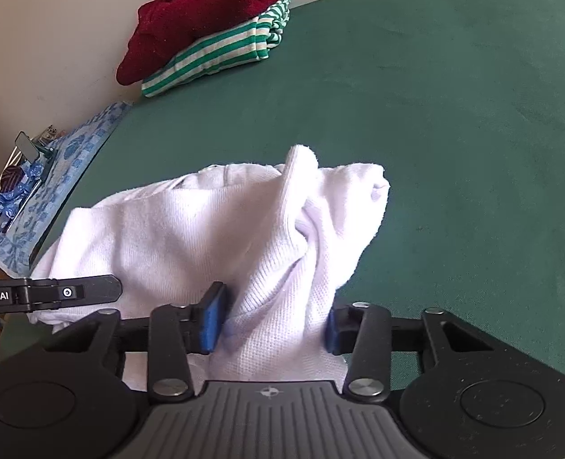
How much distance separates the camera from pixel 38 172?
2.334ft

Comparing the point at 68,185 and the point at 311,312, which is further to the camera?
the point at 68,185

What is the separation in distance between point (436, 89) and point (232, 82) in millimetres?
278

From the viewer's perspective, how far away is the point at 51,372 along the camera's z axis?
0.183ft

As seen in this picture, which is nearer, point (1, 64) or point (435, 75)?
point (435, 75)

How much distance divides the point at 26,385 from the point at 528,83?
34.1cm

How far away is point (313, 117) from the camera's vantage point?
0.298 m

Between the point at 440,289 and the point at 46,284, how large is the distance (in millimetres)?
238

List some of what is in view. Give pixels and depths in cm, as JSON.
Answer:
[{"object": "blue patterned cloth", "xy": [58, 185], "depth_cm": 57.1}]

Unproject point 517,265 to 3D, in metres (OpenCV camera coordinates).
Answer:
(0.128, 0.022, 0.149)

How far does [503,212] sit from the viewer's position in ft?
0.553

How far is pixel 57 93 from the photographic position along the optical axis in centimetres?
79.3

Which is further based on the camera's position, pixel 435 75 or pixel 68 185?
pixel 68 185

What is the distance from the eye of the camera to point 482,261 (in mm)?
161

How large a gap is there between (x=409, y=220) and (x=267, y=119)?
0.637 ft

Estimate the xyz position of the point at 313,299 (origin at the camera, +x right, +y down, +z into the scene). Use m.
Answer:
(0.011, 0.026, 0.122)

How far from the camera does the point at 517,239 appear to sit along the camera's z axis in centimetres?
15.6

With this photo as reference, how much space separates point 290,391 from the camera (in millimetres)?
63
